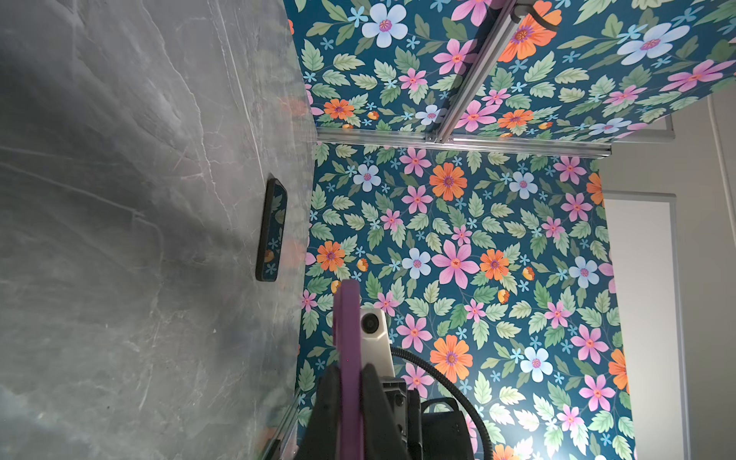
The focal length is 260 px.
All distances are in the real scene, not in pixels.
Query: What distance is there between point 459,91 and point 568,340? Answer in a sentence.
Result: The direct distance between point 459,91 and point 568,340 works out to 71.9 cm.
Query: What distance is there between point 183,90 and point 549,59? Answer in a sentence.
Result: The direct distance between point 183,90 and point 549,59 works out to 66.9 cm.
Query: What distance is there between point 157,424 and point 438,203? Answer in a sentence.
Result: The direct distance between point 157,424 and point 438,203 works out to 77.2 cm.
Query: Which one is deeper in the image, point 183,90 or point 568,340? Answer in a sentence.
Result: Ranking point 568,340 and point 183,90 by depth, the farther comes out as point 568,340.
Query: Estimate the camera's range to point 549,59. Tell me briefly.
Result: Measured from the camera, point 549,59 is 52.7 cm away.
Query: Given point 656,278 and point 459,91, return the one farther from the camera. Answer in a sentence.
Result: In this photo, of point 656,278 and point 459,91, the more distant one is point 656,278.
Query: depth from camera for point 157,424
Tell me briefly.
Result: Point 157,424 has a depth from the camera of 19.6 cm.
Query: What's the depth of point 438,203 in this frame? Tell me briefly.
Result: Along the camera's viewing axis, point 438,203 is 80.5 cm out.
